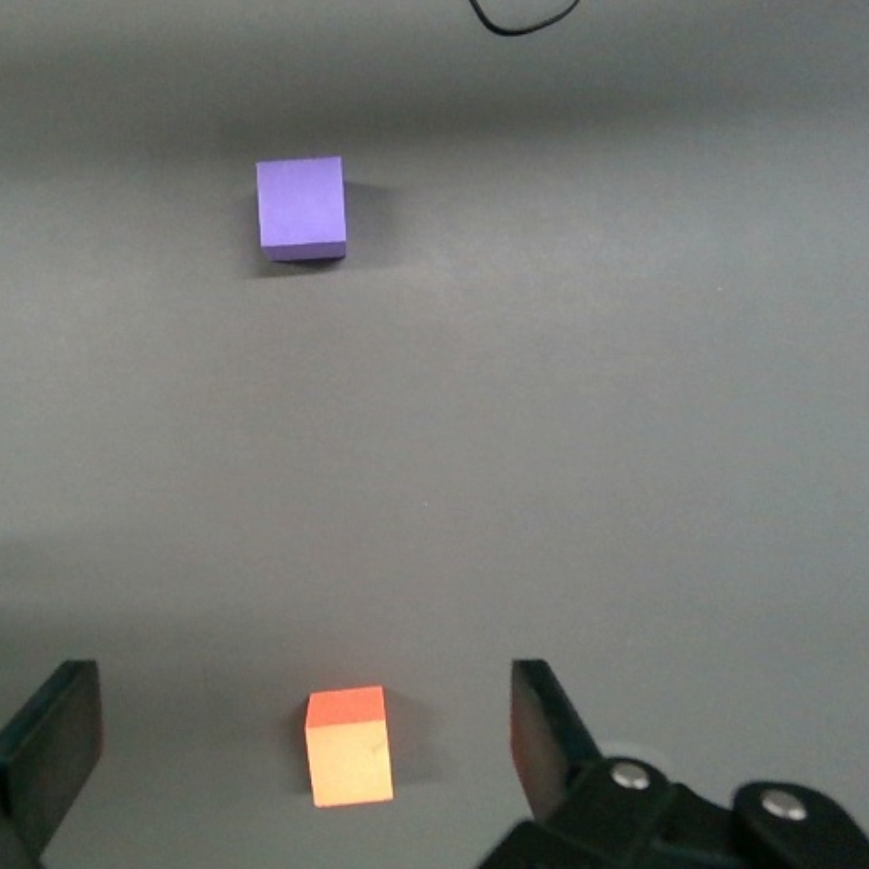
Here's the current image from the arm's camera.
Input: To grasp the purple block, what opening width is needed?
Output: About 0.061 meters.
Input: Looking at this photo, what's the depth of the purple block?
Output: About 0.504 meters.
